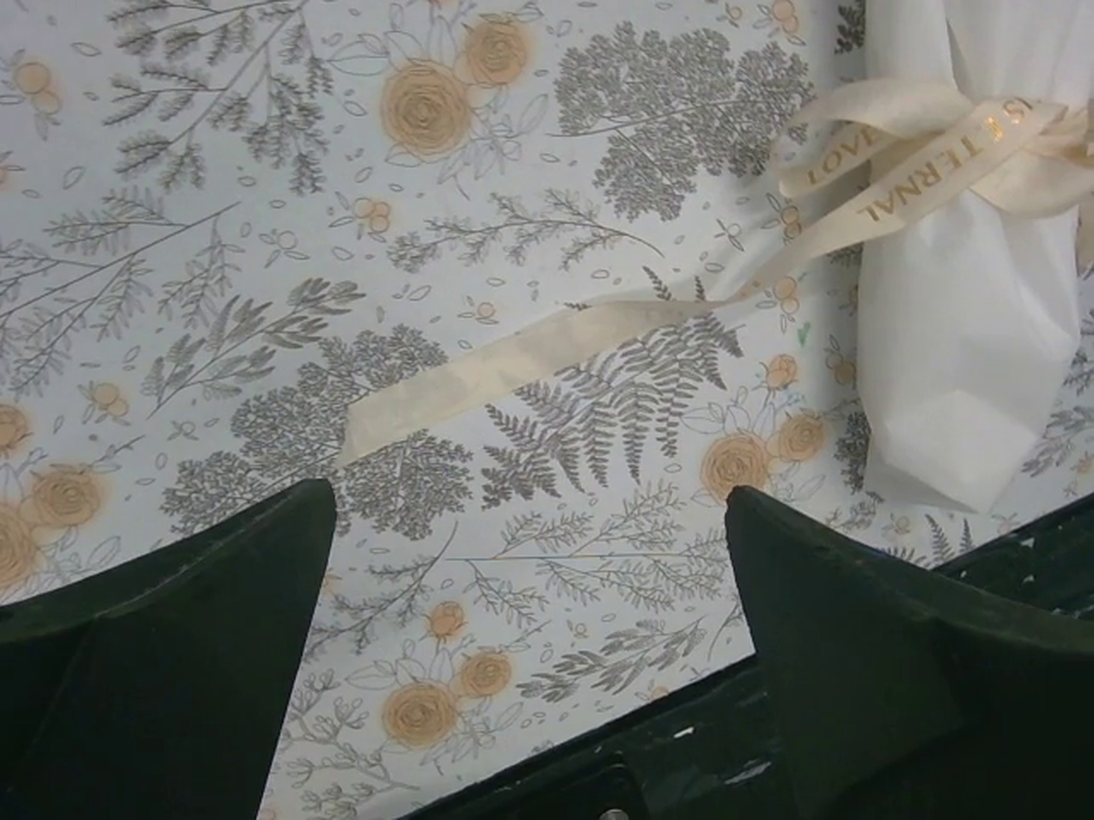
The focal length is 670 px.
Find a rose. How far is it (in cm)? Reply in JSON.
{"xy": [423, 106], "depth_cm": 29.8}
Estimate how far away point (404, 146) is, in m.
0.299
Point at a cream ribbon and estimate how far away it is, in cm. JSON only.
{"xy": [1012, 149], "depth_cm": 27.2}
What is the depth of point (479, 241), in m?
0.314
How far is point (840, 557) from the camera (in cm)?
9.8
